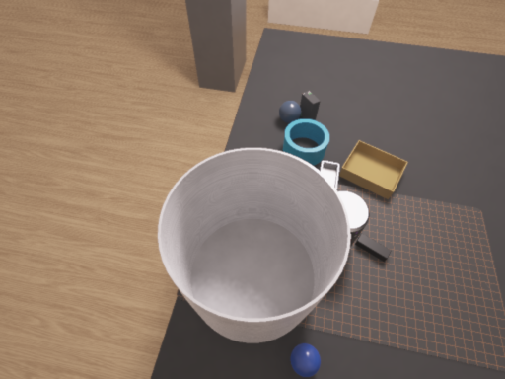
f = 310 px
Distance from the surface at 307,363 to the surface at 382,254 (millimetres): 229
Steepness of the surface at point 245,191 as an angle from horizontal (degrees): 88
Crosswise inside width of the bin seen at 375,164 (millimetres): 86
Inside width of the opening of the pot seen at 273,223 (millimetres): 223
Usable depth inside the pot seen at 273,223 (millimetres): 196
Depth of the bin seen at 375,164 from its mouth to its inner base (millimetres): 27
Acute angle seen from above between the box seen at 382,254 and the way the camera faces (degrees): 55
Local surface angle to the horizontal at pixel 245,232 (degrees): 0
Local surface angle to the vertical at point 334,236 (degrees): 1
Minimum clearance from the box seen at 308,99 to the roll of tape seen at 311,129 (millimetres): 34
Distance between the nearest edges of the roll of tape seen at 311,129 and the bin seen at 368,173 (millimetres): 49
